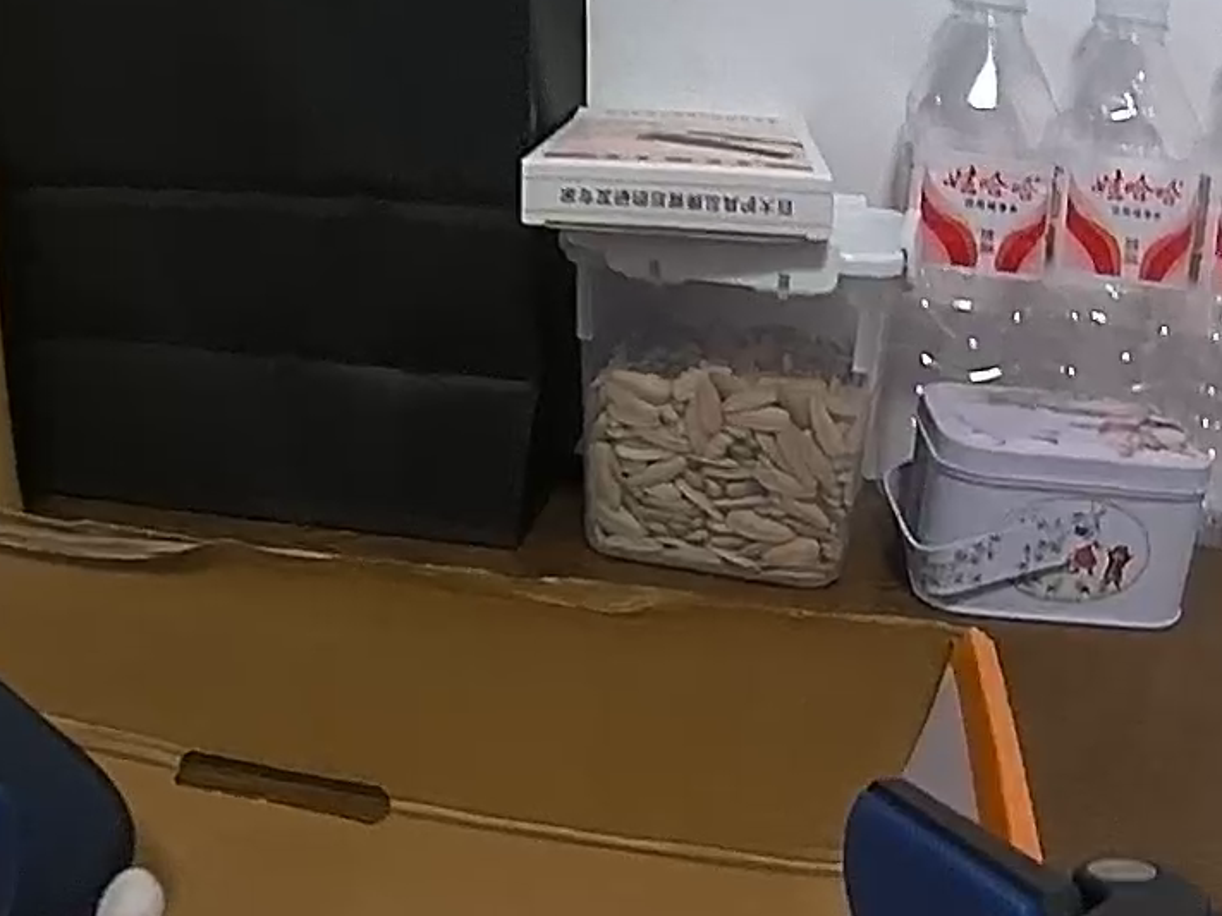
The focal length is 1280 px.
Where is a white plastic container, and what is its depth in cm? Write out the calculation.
Location: (733, 358)
Opposite edges: (585, 409), (875, 387)
Size in the image = sqrt((875 - 585)^2 + (409 - 387)^2) = 291 px
Actual size: about 10.1 cm
Distance from the camera = focal length * actual size / size in the image = 1280 * 10.1 / 291 = 44.4 cm
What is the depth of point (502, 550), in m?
0.47
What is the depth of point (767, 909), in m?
0.28
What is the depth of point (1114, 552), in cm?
39.8
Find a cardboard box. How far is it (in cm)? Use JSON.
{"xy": [446, 817], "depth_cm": 31.2}
